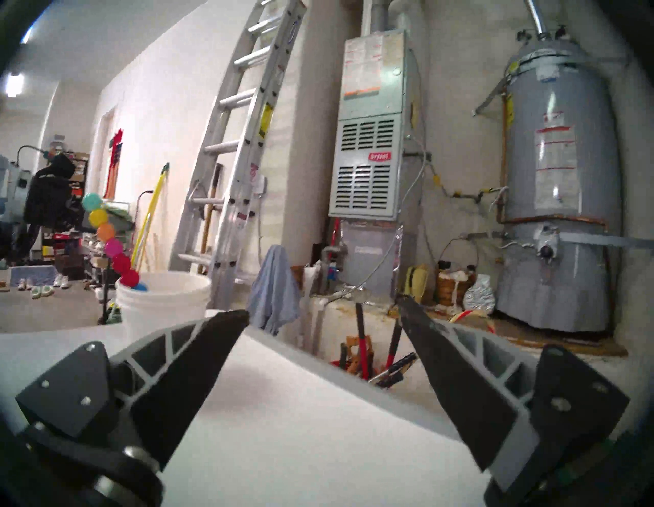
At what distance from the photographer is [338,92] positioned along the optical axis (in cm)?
181.9

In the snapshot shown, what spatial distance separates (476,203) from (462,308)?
76.8 cm

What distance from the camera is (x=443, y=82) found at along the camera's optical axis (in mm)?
1686

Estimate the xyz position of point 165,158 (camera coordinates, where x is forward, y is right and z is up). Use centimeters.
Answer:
(208.8, -141.9, 80.6)

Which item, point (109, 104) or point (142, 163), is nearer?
point (142, 163)

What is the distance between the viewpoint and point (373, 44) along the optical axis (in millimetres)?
1182

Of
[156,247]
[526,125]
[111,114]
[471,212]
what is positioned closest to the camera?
[526,125]

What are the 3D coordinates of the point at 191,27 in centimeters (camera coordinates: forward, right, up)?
(204.5, -133.3, 223.3)

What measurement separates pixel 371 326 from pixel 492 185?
4.110ft

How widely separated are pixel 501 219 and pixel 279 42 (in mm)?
1540

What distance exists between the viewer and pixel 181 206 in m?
1.942

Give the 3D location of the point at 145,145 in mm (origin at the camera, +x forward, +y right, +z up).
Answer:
(2322, -1841, 1066)

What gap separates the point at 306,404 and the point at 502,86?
1804 mm

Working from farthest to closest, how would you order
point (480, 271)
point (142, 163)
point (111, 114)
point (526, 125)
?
1. point (111, 114)
2. point (142, 163)
3. point (480, 271)
4. point (526, 125)

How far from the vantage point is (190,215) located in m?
1.325

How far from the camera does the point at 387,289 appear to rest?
4.381 ft

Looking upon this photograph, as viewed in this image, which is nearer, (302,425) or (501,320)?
(302,425)

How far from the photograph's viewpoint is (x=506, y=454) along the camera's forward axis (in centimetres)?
4.9

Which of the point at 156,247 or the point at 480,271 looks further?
the point at 156,247

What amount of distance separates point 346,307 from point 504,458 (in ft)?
4.124

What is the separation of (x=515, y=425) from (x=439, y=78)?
89.72 inches

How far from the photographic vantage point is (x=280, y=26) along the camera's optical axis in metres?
1.237

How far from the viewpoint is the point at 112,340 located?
309 mm
